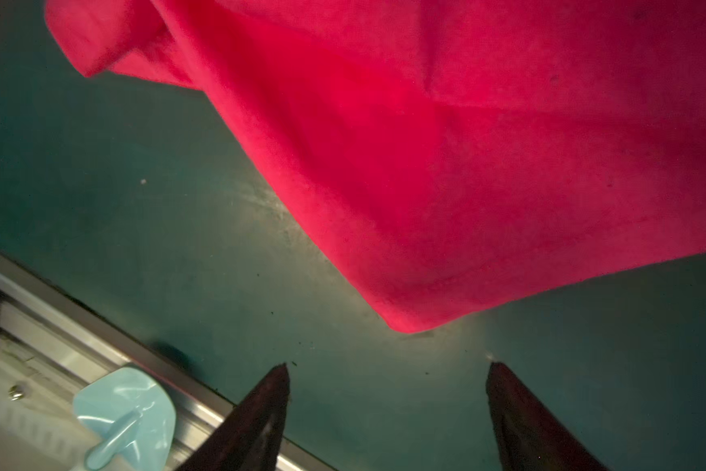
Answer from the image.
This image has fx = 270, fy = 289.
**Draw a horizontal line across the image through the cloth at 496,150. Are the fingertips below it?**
Yes.

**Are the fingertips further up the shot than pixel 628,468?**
Yes.

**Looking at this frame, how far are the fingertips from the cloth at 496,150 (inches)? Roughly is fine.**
About 4 in.

